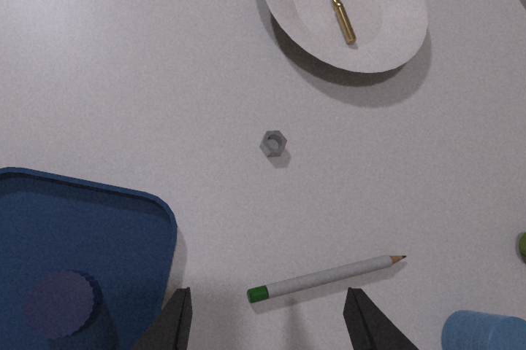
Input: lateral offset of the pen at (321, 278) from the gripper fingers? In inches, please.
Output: 1.5in right
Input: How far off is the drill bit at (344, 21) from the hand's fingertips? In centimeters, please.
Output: Roughly 23.5cm
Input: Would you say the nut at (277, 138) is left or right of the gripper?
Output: Right
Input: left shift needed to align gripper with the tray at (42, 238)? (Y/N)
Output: Y
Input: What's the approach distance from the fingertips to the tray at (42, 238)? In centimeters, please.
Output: Roughly 5.7cm
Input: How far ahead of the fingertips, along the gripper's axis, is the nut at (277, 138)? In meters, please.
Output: Roughly 0.130m
